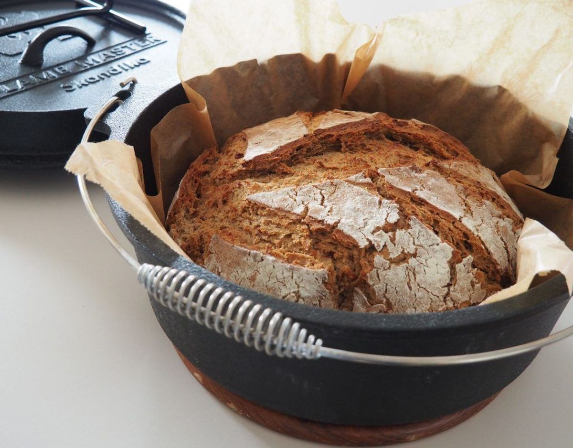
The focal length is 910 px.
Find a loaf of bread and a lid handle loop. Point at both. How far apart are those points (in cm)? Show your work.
Loaf of bread: pixel (350, 216), depth ≈ 56.1 cm
Lid handle loop: pixel (46, 38), depth ≈ 72.8 cm
Gap in the image plane ≈ 27.3 cm
Depth gap = 72.8 − 56.1 = 16.7 cm
Distance = √(gap in the image plane² + depth gap²) = √(27.3² + 16.7²) = 32.0 cm
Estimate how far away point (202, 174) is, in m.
0.624
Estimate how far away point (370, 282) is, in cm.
54.7
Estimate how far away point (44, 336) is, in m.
0.613
